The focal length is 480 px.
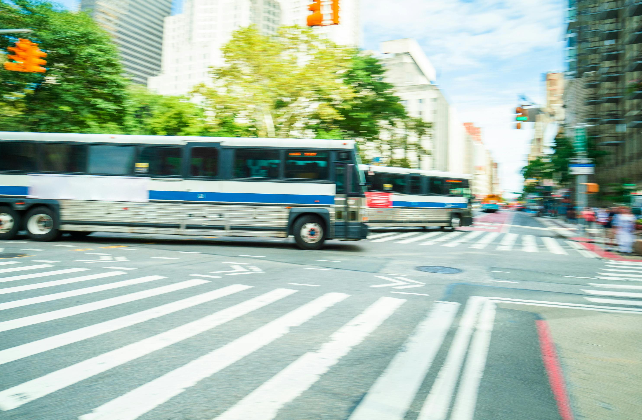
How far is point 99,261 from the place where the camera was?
33.6 ft

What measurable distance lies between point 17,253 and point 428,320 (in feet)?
32.0

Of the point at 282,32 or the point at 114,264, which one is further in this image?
the point at 282,32

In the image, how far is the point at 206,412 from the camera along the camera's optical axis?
3342mm

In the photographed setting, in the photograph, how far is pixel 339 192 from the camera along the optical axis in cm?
1427

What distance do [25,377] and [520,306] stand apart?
21.5 ft

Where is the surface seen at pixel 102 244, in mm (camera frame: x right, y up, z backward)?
(-6404, -1017, -13752)

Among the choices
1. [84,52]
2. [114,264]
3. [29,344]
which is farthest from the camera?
[84,52]

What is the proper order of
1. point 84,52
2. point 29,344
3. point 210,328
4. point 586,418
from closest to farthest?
point 586,418, point 29,344, point 210,328, point 84,52

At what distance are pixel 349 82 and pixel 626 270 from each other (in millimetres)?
20432

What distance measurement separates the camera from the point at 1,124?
76.2 ft

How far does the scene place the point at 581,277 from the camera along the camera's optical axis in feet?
37.2

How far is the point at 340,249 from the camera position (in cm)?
1480

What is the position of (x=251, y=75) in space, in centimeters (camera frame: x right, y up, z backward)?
(-366, 712, -2473)

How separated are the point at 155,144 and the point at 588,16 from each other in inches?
2313

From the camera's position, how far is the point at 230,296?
711 cm

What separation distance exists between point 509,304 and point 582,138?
2319 cm

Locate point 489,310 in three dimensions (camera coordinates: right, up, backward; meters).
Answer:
(2.40, -1.43, -7.11)

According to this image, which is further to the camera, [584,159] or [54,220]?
[584,159]

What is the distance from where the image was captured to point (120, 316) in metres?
5.72

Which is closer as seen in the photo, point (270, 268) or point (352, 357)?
point (352, 357)

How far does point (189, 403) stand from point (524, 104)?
24057 mm

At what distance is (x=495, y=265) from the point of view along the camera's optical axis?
40.9ft
